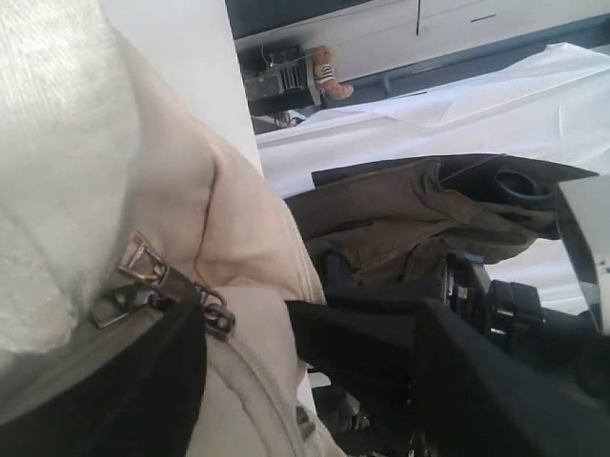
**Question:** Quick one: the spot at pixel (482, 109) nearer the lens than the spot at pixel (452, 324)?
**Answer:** No

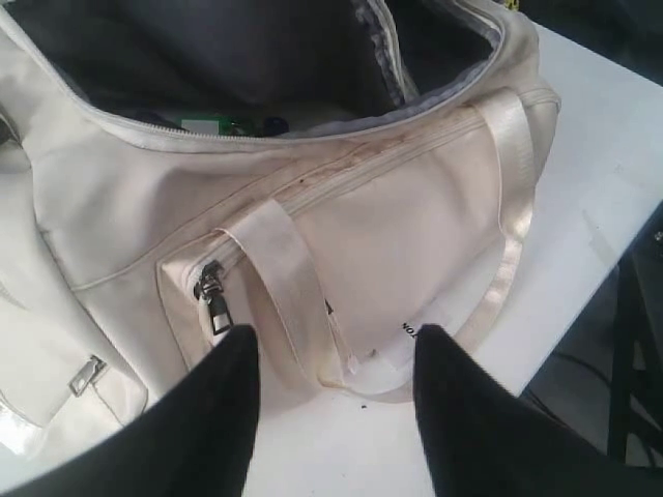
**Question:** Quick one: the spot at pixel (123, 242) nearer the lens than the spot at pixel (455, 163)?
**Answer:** Yes

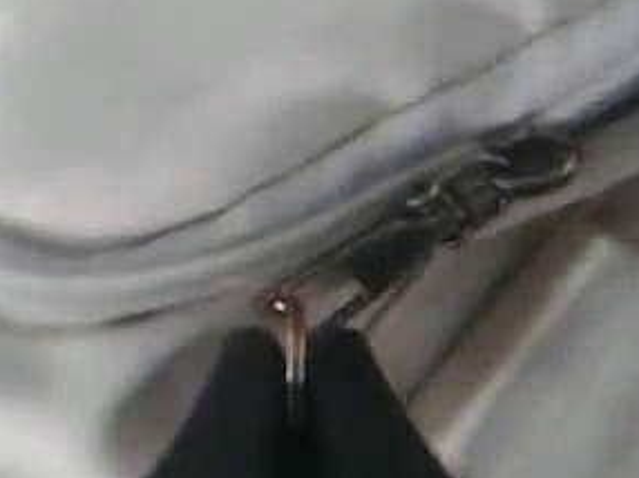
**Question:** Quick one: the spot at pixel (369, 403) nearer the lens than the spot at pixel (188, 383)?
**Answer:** Yes

